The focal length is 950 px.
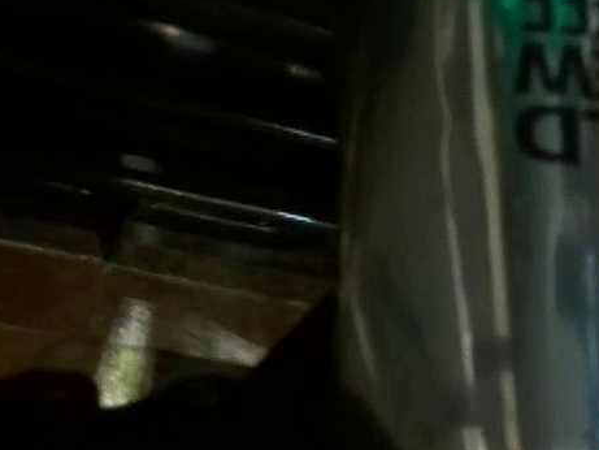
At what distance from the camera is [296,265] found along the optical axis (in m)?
0.50

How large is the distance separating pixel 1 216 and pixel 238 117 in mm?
128

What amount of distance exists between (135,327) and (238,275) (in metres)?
0.06

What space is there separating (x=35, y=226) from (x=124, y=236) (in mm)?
41

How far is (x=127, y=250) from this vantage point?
1.506ft

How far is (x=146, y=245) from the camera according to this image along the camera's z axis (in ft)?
1.52

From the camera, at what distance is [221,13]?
353 mm

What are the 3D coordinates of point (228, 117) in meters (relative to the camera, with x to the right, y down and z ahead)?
(-0.030, -0.045, 0.396)

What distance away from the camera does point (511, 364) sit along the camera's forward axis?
0.12 meters

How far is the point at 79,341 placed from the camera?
43.6 cm

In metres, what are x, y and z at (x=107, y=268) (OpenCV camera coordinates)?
(-0.092, 0.021, 0.453)

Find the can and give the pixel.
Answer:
(503, 145)

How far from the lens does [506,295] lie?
11.9cm

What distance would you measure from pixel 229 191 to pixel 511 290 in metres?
0.32

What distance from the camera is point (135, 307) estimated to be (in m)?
0.45
